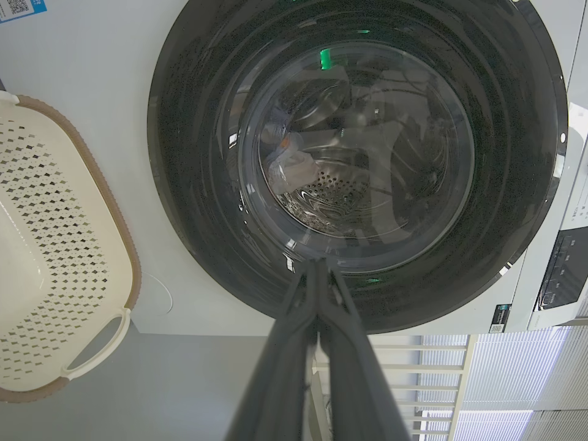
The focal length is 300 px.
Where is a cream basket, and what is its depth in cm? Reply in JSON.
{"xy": [15, 245], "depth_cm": 36.7}
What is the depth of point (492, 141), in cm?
30.8
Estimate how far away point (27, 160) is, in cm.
33.8
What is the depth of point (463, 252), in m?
0.36
